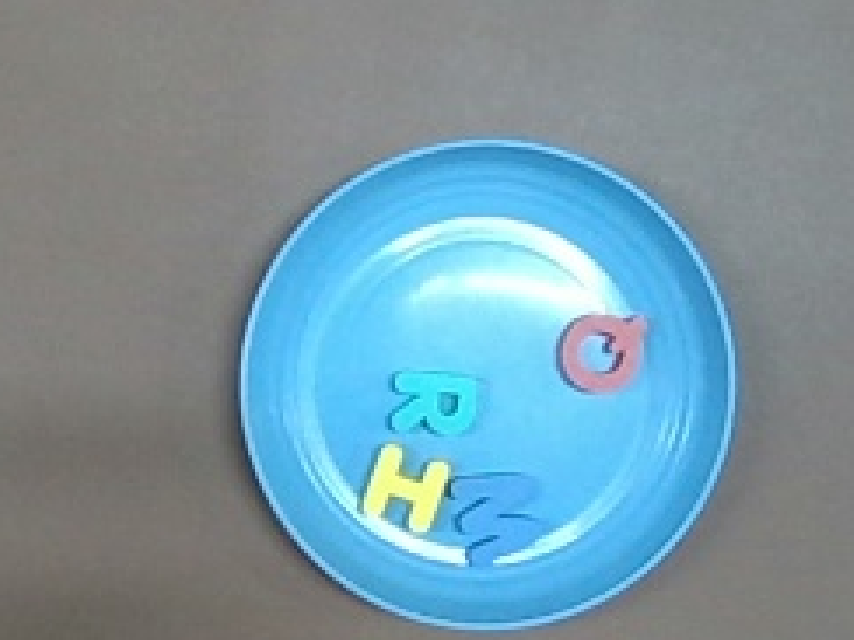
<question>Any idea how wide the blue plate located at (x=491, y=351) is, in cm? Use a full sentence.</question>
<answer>The blue plate located at (x=491, y=351) measures 19.7cm across.</answer>
